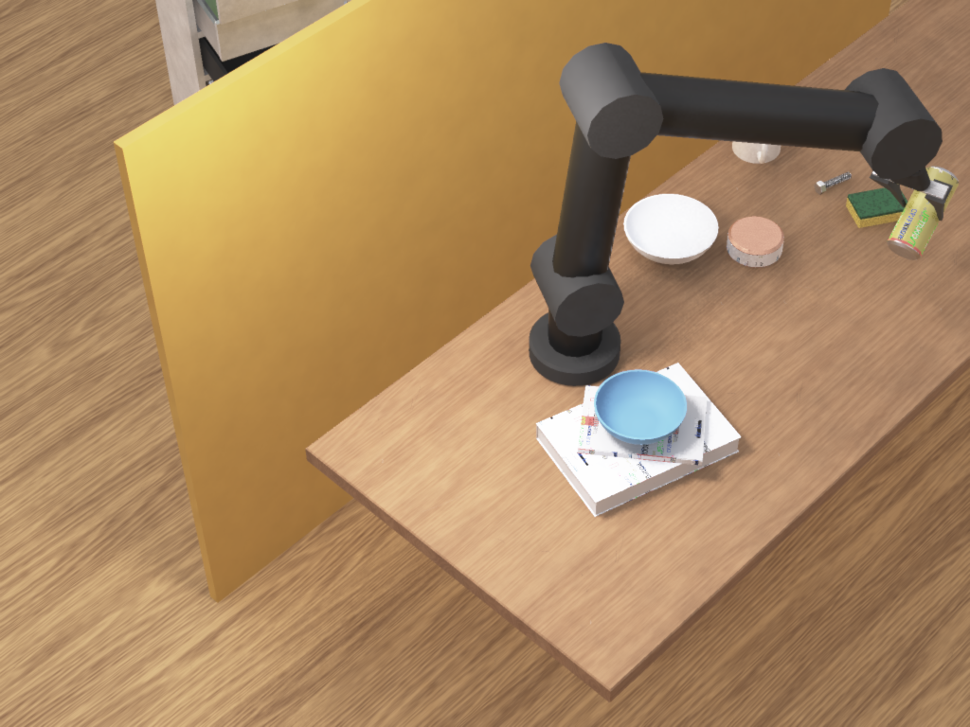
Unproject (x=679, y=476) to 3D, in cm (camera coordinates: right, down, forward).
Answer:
(26.7, 15.5, 248.1)

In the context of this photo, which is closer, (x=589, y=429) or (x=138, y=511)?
(x=589, y=429)

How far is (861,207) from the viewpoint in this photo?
2.81 meters

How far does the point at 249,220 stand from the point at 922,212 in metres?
0.98

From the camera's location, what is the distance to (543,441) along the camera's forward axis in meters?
2.52

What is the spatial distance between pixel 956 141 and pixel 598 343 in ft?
2.56

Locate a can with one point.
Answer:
[755, 241]

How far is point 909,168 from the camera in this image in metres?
2.39

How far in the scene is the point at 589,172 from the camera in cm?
234.7

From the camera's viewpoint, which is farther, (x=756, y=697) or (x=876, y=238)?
(x=756, y=697)

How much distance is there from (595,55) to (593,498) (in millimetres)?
586

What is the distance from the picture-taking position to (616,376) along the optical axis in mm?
2502

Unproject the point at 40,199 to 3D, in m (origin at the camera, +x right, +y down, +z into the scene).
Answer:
(-0.953, -0.352, 3.873)

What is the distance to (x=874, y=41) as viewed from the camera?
3133 mm

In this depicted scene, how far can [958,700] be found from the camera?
9.862 ft

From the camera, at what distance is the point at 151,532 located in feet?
10.71

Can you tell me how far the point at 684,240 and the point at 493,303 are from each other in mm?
602

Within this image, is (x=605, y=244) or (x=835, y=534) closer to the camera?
(x=605, y=244)
